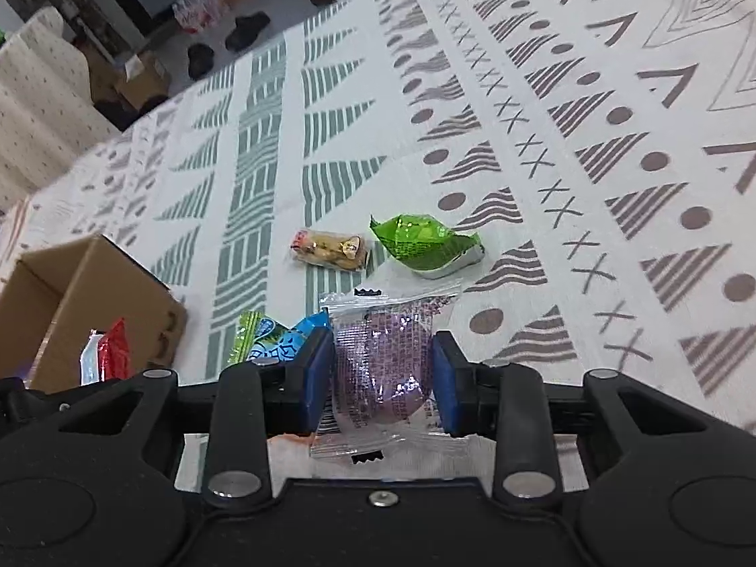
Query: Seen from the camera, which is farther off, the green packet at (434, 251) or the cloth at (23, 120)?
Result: the cloth
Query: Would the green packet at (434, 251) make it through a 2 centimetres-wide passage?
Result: no
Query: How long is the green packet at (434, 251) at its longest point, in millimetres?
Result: 60 millimetres
